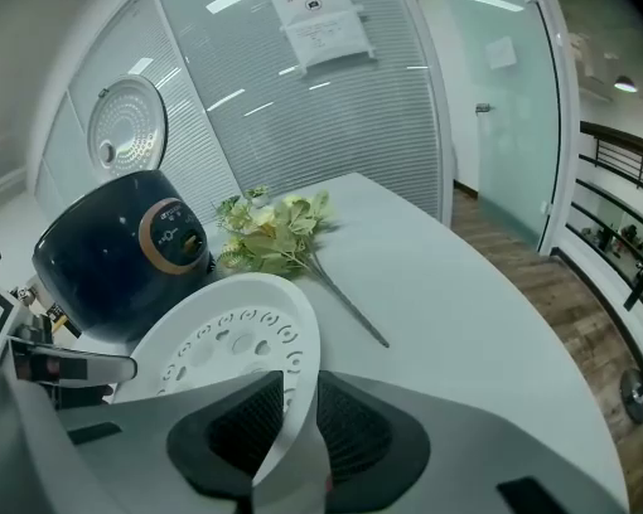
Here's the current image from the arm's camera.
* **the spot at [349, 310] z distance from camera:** 7 inches
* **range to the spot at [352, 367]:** 5 inches
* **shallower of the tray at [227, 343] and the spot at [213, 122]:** The tray at [227, 343]
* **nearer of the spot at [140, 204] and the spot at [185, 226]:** The spot at [140, 204]
